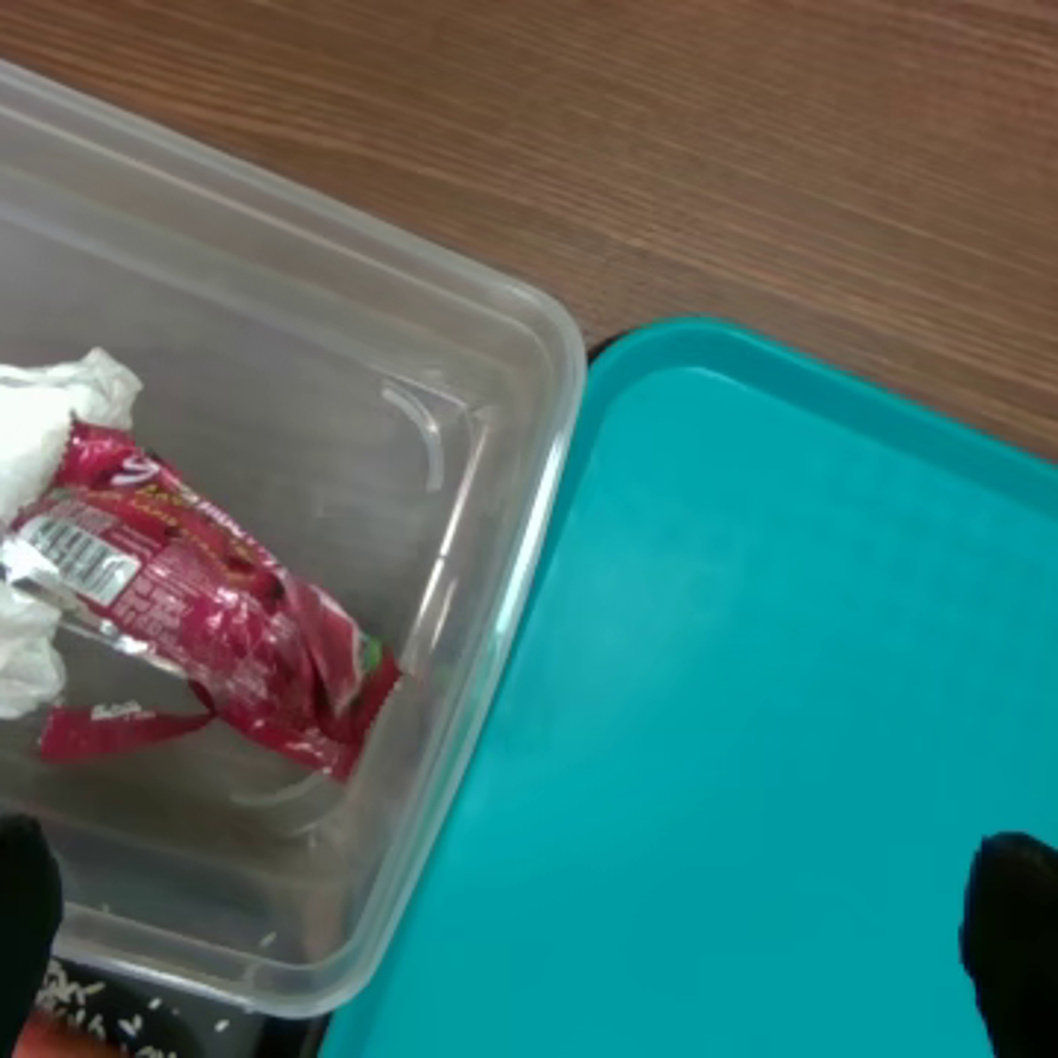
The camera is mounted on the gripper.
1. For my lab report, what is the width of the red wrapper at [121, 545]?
Around 4.1 centimetres.
